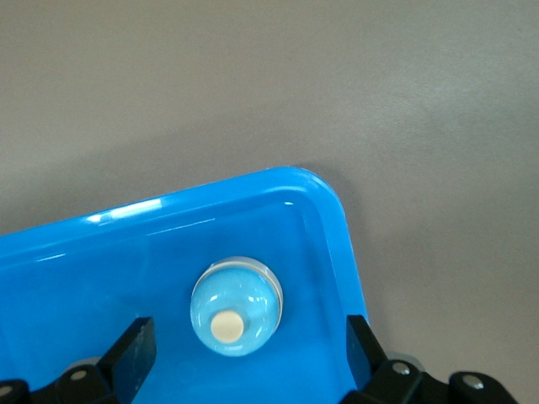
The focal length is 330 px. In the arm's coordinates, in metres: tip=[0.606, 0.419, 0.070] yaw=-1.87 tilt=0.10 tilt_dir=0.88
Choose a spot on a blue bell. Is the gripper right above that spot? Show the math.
Blue bell: at (235, 308)
Going straight down, the gripper lands at: (260, 292)
Gap right in the picture ≈ -0.014 m
Gap up in the picture ≈ -0.008 m
Picture right, in the arm's axes = (cos(yaw), sin(yaw)) = (cos(-1.87), sin(-1.87)) = (-0.295, -0.956)
Picture up, in the arm's axes = (-sin(yaw), cos(yaw)) = (0.956, -0.295)
Move = gap right × picture right + gap up × picture up = -0.014 × (-0.295, -0.956) + (-0.008) × (0.956, -0.295) = (-0.004, 0.016) m
New position = tip + move = (0.606, 0.419) + (-0.004, 0.016) = (0.602, 0.435) m
Length of the move = √((-0.004)² + 0.016²) = 0.016 m
Lined up (within 0.02 m)? 0.016 < 0.02, so yes
